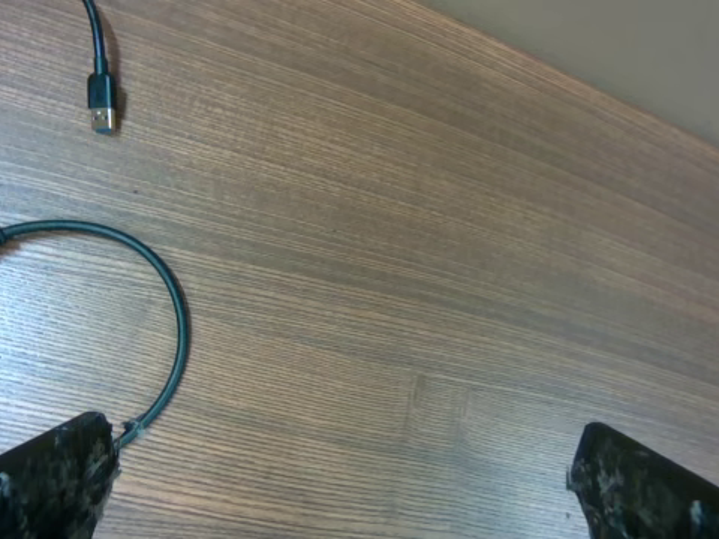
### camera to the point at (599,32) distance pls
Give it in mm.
380 mm

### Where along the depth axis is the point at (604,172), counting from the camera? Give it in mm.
404 mm

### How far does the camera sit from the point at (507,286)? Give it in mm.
345 mm

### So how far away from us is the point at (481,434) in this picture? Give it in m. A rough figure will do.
0.31 m

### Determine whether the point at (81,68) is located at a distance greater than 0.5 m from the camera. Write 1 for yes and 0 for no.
0

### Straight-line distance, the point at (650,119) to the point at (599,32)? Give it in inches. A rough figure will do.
4 in

